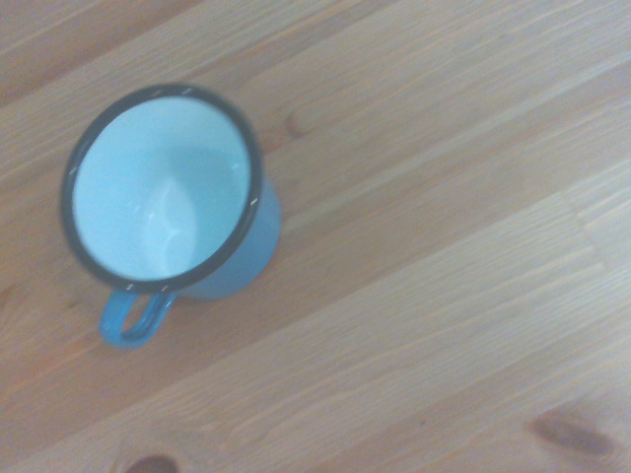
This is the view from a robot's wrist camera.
[INFO] the spot at pixel 613,318 depth estimate: 30 cm
[INFO] the spot at pixel 567,371 distance from lens: 30 cm
[INFO] the spot at pixel 514,419 observed depth: 29 cm
[INFO] sensor-to-spot at pixel 214,199 distance: 33 cm
[INFO] the spot at pixel 360,101 range from camera: 34 cm
[INFO] the spot at pixel 460,427 camera depth: 30 cm
[INFO] d(the spot at pixel 460,427, the spot at pixel 360,101): 18 cm
